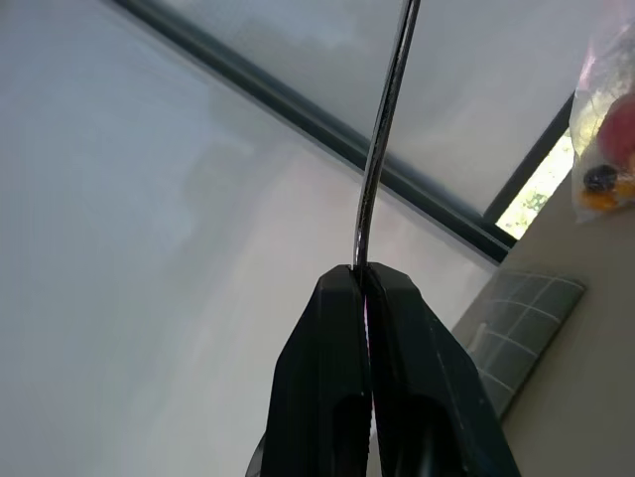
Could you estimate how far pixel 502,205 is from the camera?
Estimated at 29.1 in.
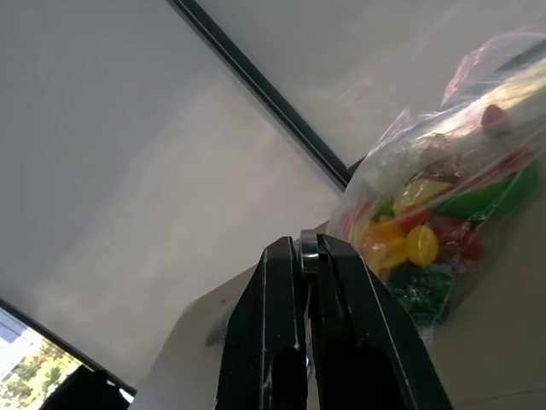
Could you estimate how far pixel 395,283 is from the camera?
Estimated at 12.8 in.
